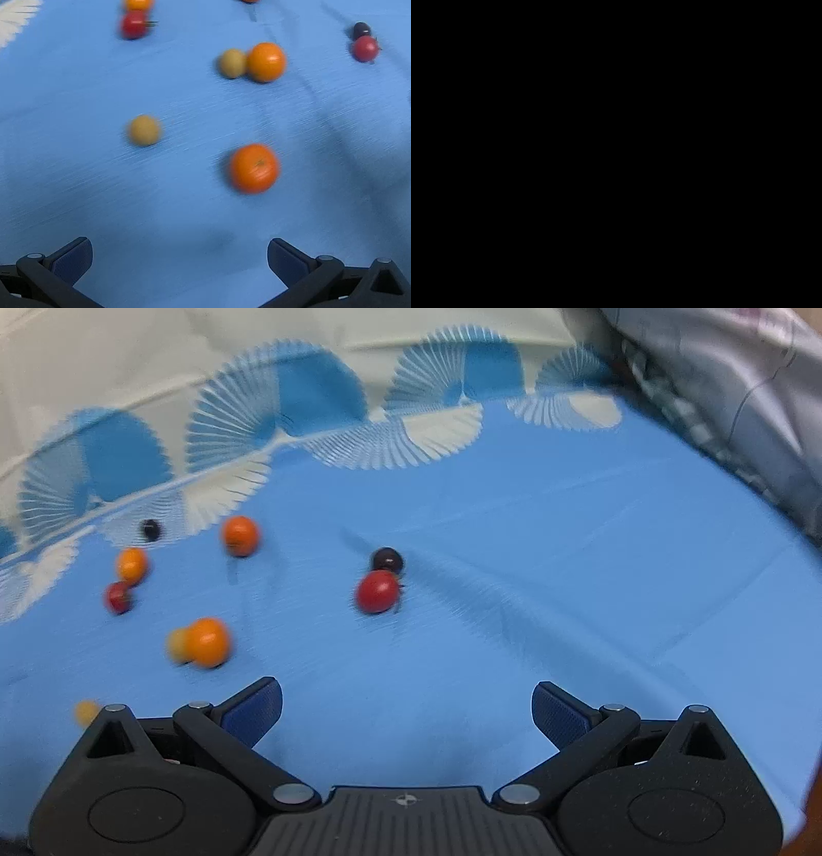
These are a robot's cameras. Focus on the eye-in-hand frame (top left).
Input: Range to the yellow-green fruit at x=232, y=63?
[1] 125 millimetres
[2] 225 millimetres
[3] 38 millimetres
[4] 69 millimetres
Output: [2] 225 millimetres
Input: need width of the yellowish round fruit at x=144, y=130
[1] 28 millimetres
[2] 14 millimetres
Output: [1] 28 millimetres
Input: At what distance from the camera does the blue cloth at x=80, y=187 appear?
[1] 212 millimetres
[2] 391 millimetres
Output: [1] 212 millimetres
Input: What's the z-distance of the red fruit at x=134, y=24 from the camera?
[1] 239 millimetres
[2] 520 millimetres
[3] 353 millimetres
Output: [1] 239 millimetres
